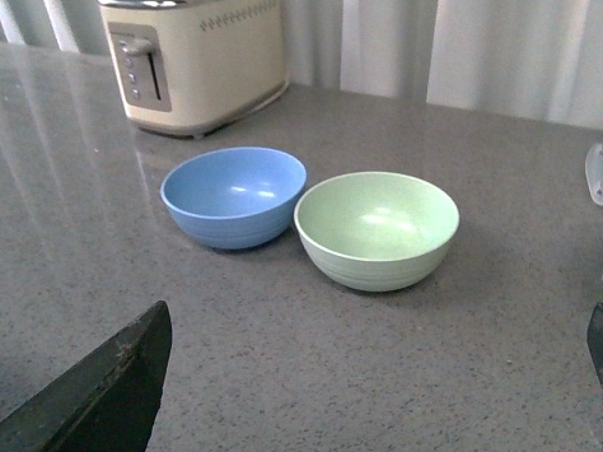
Which has the larger depth value, the point at [14, 41] or the point at [93, 287]? the point at [14, 41]
What is the depth value of the point at [377, 85]? Use inches. approx. 31.8 inches
How far back from the lens is the point at [99, 368]? Use inches. approx. 3.2 inches
Is the point at [522, 371] further away from the camera than the point at [41, 296]? no
Along the viewing direction, how far away is the point at [162, 50]? Use inches. approx. 24.8 inches
